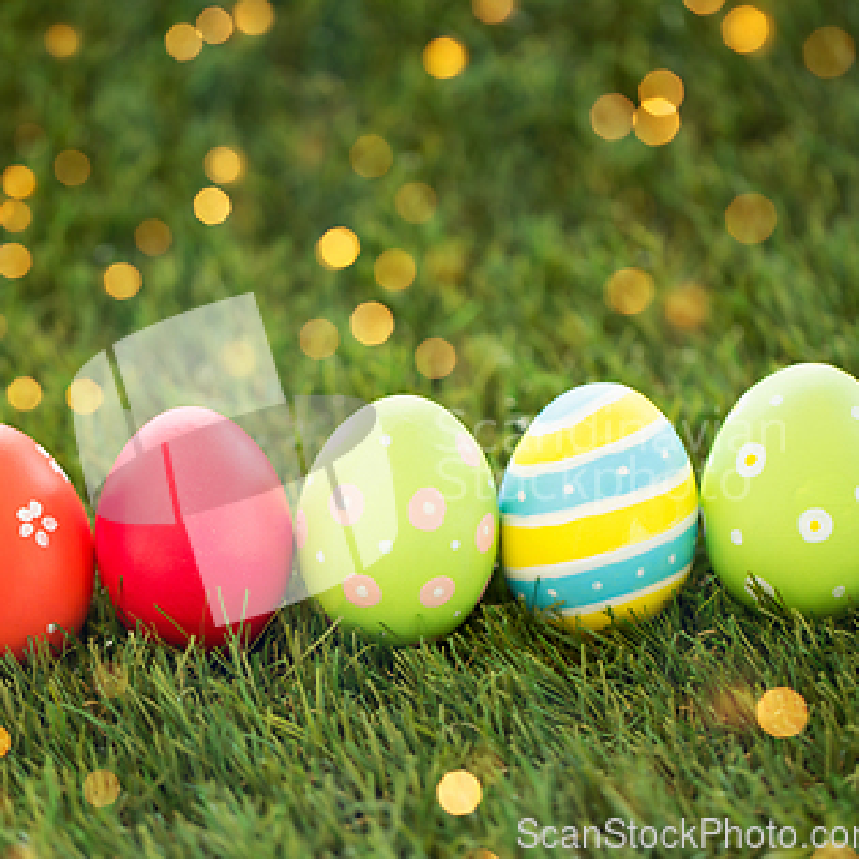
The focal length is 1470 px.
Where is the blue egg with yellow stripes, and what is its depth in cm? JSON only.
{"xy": [598, 508], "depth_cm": 33.0}
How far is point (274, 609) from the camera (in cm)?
33.8
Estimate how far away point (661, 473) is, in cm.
33.2
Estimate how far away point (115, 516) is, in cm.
33.2
